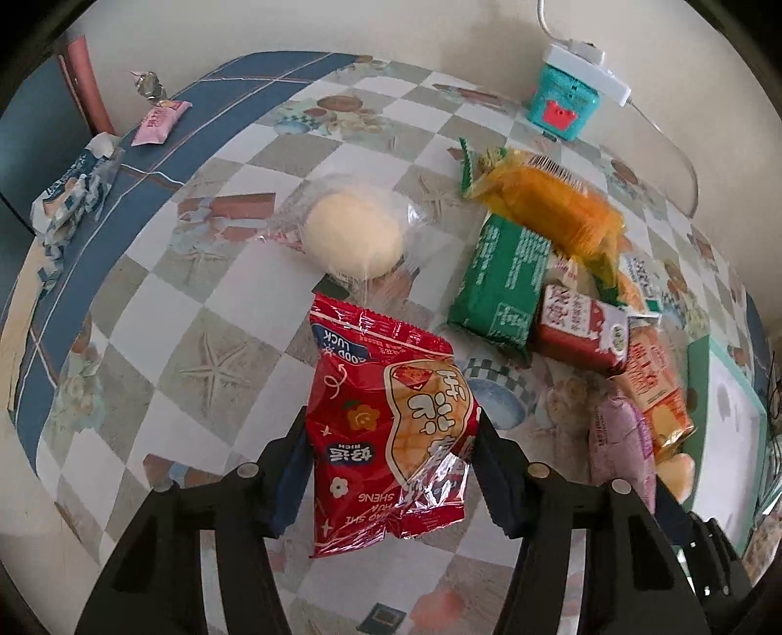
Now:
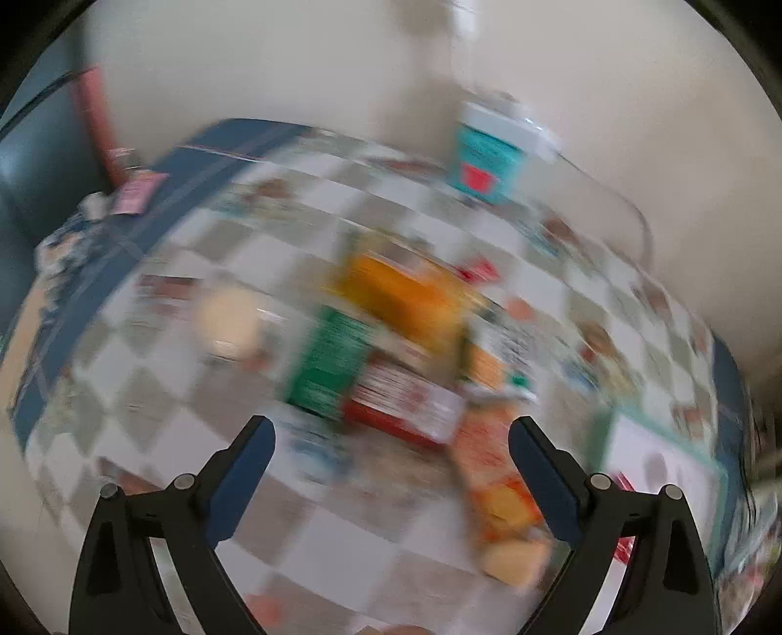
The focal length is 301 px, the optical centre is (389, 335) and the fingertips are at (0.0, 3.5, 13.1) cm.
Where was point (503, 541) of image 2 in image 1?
[664, 457]
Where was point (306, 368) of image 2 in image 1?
[489, 287]
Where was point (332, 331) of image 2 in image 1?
[514, 244]
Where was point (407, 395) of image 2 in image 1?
[592, 317]
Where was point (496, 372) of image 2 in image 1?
[638, 296]
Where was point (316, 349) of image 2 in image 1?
[497, 264]
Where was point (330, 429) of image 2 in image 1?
[507, 362]
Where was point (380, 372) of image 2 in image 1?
[558, 293]
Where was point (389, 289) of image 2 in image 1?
[559, 205]
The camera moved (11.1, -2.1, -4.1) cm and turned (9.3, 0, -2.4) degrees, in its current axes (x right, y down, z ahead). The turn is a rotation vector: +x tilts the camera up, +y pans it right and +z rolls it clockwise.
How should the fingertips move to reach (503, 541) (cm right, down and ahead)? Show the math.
Same point in image 1: (664, 457)
Lens distortion: too large to triangulate
Depth by eye ≈ 15.4 cm
Right of the camera ≈ 7.5 cm
Down from the camera ≈ 13.6 cm
From the fingertips = (right, down, depth) − fingertips = (7.5, 13.6, 15.4) − (0.0, 3.5, 13.1) = (7.5, 10.1, 2.3) cm
Is that point where the fingertips would close? no
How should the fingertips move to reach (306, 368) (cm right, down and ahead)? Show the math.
Same point in image 1: (489, 287)
Lens distortion: small
With the camera's turn undone = (489, 287) rotated by (-9.3, 0, 2.4) degrees = (489, 340)
Shift in x = 489 − 306 = 183 px
Pixels from centre = 489 − 389 = 100 px
Depth = (focal length × move right − pixels from centre × move ahead) ÷ shift = (301 × 11.1 − 100 × (-4.1)) ÷ 183 = (3341.1 − (-410)) ÷ 183 = 3751.1 ÷ 183 = 20.5 cm
Right of the camera ≈ -5.8 cm
Down from the camera ≈ 2.3 cm
From the fingertips = (right, down, depth) − fingertips = (-5.8, 2.3, 20.5) − (0.0, 3.5, 13.1) = (-5.8, -1.2, 7.4) cm
Is that point where the fingertips would close? no
